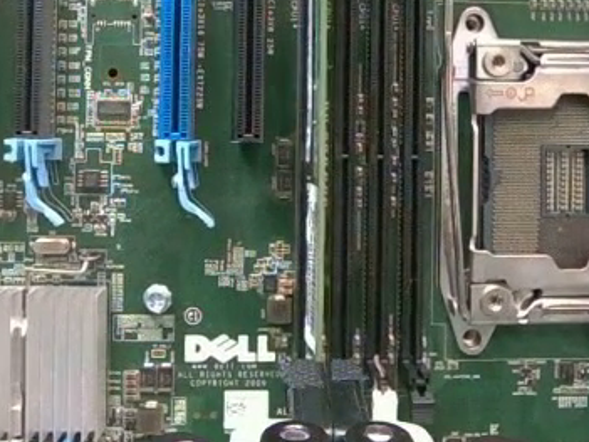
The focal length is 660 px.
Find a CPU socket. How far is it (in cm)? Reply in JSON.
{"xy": [569, 202], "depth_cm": 19.8}
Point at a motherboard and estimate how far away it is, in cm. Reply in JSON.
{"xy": [208, 57], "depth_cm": 19.5}
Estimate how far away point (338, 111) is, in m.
0.194
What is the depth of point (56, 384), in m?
0.183
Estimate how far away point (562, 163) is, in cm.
19.8
